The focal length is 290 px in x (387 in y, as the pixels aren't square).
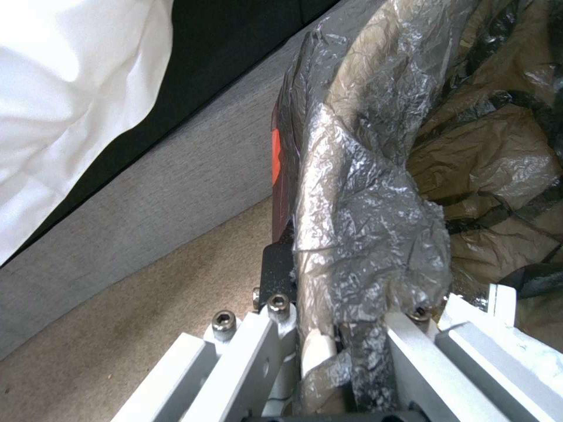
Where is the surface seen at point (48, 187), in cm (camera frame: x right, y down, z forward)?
(-17.6, -1.3, 21.4)

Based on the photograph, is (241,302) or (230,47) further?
(241,302)

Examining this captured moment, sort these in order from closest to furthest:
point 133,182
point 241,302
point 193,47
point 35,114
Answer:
point 35,114
point 193,47
point 133,182
point 241,302

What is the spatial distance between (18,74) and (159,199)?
198 millimetres

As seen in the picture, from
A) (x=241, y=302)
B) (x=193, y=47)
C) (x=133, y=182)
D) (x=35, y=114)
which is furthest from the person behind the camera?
(x=241, y=302)

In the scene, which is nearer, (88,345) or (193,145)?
(193,145)

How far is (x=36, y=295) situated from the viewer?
36.2 cm

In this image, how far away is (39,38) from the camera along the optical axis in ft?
0.493

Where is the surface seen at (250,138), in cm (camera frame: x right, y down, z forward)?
(-3.9, -6.6, 34.9)

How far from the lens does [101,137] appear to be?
222mm

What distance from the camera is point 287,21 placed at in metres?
0.319

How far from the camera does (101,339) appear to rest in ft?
1.262

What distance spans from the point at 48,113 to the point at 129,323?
10.58 inches

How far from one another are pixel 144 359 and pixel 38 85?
0.282m

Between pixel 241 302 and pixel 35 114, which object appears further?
pixel 241 302

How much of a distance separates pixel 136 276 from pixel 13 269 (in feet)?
0.434

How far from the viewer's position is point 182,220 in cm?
38.9

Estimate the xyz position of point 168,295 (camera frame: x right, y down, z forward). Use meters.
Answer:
(-0.157, 0.087, 0.394)

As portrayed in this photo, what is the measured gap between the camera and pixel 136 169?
0.310 meters

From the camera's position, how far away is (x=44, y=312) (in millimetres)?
387

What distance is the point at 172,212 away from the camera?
14.61 inches

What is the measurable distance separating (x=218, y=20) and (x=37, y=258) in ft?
0.952

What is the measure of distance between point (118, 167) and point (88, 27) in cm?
14.6
